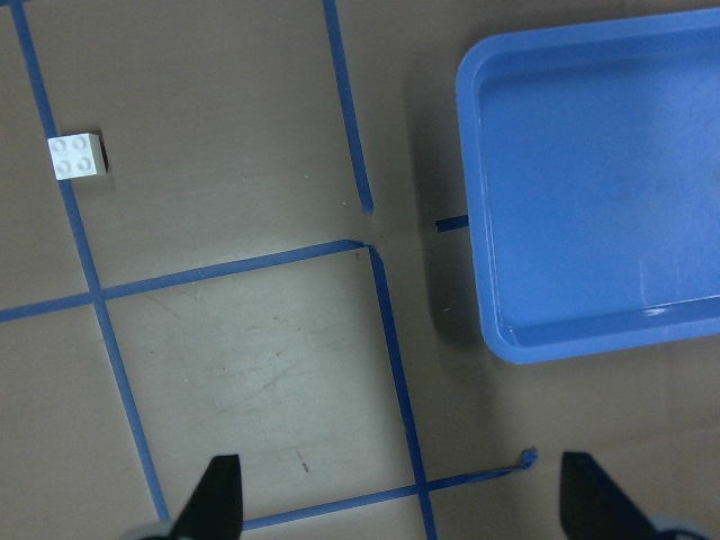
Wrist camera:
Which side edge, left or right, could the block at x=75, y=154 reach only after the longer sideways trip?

Right

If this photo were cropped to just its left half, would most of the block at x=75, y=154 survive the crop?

Yes

